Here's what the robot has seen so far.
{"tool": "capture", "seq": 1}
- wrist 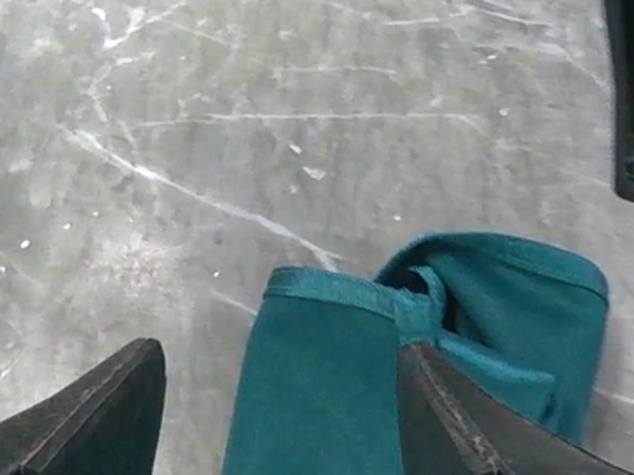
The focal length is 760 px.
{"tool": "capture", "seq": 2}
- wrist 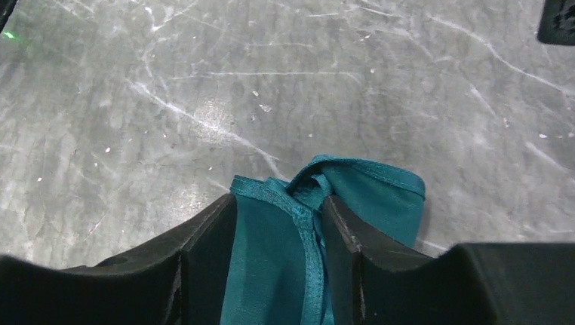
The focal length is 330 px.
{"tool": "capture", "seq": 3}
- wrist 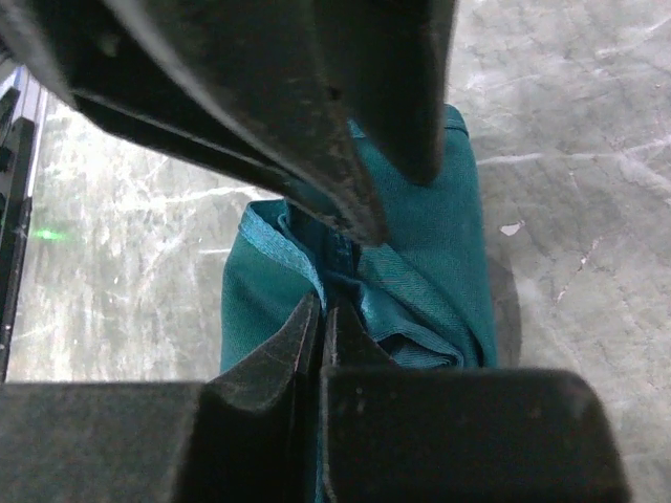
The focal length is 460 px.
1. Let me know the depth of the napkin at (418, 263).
5.0 inches, roughly.
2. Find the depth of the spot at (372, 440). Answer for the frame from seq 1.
I'd say 7.7 inches.
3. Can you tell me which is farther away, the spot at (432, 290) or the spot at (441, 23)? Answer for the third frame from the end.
The spot at (441, 23) is farther.
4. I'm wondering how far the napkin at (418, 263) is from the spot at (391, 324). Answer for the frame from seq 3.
My estimate is 0.7 inches.
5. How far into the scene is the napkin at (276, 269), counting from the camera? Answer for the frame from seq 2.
Close to 6.2 inches.
